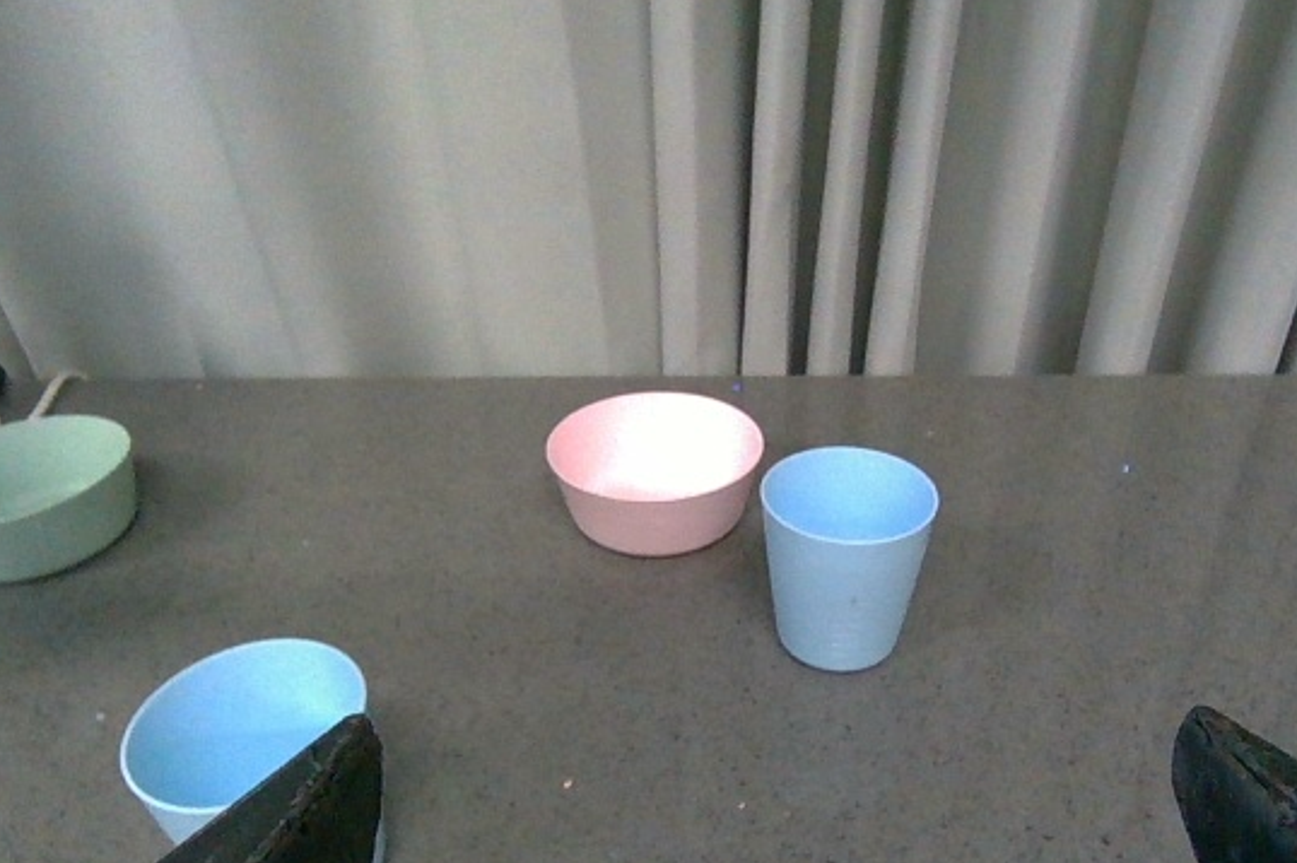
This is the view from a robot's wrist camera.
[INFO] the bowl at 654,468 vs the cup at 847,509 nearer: the cup
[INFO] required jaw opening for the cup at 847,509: 6 centimeters
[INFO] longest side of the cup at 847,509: 10 centimeters
